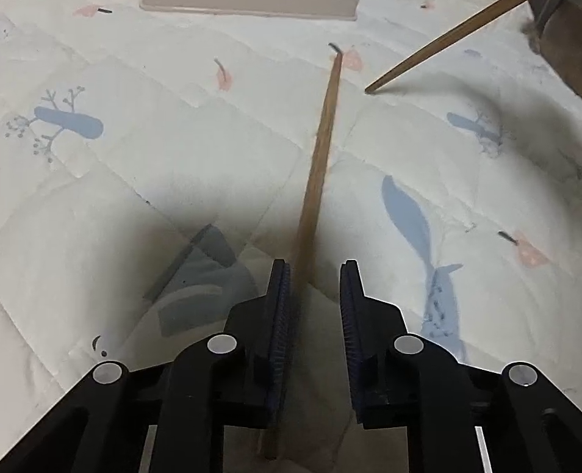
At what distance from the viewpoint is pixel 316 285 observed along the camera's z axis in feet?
0.470

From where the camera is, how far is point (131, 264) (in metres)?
0.132

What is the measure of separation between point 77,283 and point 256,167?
0.095m

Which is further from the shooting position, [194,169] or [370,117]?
[370,117]

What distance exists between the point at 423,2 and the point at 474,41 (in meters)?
0.085

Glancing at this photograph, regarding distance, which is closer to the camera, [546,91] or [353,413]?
[353,413]

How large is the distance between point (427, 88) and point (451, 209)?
0.115 metres

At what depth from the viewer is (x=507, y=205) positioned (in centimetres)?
19.0

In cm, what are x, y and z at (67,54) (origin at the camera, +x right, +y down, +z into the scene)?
(-14.9, -11.0, 19.1)

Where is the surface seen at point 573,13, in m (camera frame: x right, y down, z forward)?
(0.333, -0.247, 0.287)

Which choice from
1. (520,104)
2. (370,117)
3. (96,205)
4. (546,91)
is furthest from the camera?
(546,91)

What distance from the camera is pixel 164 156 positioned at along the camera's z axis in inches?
6.46

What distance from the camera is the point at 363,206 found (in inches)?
6.68

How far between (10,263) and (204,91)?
5.43 inches

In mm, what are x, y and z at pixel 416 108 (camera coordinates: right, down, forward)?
(83, -83, 226)

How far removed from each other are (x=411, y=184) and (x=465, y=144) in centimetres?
6.5

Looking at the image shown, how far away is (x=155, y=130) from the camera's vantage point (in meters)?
0.171

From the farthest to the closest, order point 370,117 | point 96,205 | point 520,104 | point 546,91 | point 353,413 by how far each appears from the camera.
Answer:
point 546,91 → point 520,104 → point 370,117 → point 96,205 → point 353,413

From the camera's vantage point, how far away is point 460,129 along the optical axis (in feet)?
0.734

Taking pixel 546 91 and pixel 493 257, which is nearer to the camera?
pixel 493 257

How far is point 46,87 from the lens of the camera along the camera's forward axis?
17.1cm

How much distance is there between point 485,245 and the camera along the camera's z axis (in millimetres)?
170

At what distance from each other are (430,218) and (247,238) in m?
0.088
